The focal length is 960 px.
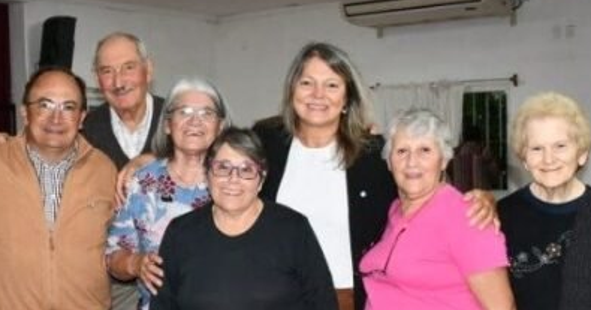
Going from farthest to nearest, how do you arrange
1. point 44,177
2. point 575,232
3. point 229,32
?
point 229,32 > point 44,177 > point 575,232

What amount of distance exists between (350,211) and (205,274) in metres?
0.48

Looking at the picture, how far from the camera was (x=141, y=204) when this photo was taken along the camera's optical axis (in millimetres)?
2617

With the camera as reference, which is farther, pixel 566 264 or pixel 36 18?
pixel 36 18

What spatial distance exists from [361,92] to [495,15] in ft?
23.1

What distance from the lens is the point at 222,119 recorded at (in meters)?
2.65

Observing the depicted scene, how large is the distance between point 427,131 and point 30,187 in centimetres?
109

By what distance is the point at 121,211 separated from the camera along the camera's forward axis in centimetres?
265

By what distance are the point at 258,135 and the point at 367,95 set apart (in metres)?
0.32

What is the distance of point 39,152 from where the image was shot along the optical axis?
2.67 meters

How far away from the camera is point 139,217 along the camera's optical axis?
2609 mm

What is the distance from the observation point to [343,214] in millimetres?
2568

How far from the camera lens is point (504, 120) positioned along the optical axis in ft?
31.0

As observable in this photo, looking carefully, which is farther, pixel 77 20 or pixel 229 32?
pixel 229 32

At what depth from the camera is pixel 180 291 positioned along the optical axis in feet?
7.55

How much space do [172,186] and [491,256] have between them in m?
0.89

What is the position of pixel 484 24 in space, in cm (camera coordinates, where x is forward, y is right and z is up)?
(961, 185, 128)

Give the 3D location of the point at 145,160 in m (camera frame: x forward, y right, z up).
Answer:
(2.71, -0.42, -0.02)

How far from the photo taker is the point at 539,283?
232cm

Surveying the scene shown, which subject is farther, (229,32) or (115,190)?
(229,32)

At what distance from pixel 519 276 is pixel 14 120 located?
8.19m

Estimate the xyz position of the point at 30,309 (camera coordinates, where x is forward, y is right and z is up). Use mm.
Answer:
(2560, -720, -418)

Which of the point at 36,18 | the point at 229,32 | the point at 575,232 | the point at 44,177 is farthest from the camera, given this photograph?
the point at 229,32
